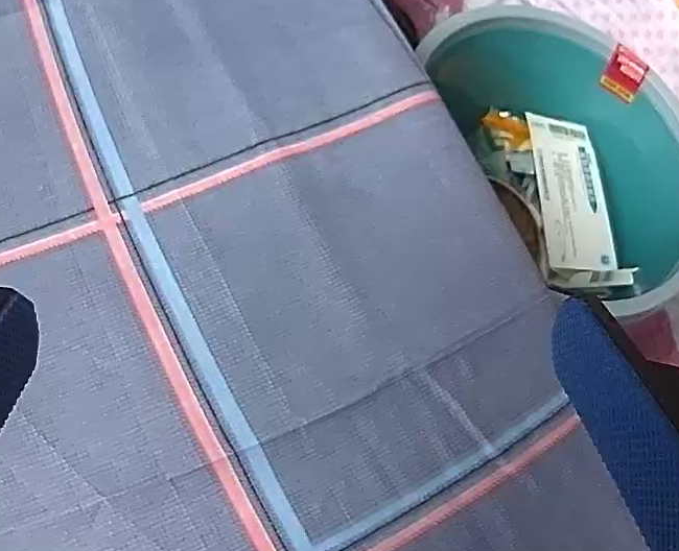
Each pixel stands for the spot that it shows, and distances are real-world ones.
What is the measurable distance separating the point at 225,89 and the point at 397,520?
198 millimetres

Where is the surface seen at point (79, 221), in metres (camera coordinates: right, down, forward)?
(-0.104, -0.019, 0.243)

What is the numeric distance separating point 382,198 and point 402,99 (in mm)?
56

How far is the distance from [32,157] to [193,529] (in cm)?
16.5

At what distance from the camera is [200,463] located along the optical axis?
8.60 inches

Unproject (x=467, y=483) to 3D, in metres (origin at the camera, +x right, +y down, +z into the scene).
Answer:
(0.049, 0.082, 0.237)

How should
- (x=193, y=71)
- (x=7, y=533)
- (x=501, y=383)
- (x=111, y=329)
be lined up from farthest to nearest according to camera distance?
(x=193, y=71)
(x=501, y=383)
(x=111, y=329)
(x=7, y=533)

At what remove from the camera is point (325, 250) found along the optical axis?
0.854 ft

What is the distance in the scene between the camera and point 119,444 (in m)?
0.215

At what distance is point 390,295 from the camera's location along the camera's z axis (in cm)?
25.9

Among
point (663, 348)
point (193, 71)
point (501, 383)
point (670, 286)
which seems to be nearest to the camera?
point (501, 383)

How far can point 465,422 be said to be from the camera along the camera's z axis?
245 millimetres

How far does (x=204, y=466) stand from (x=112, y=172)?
12.6 cm

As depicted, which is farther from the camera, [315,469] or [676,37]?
[676,37]

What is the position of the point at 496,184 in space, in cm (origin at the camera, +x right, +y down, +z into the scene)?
(11.5, -6.4, 45.7)

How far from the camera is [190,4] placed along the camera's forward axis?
0.295 m

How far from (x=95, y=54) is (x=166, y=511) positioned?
0.670 ft

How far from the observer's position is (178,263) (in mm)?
246

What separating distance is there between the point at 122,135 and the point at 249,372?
0.116 meters

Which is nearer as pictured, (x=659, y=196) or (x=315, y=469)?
(x=315, y=469)

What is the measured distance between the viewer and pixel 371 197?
27.5 cm

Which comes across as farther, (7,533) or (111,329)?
(111,329)

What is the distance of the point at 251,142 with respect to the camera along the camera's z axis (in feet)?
0.892
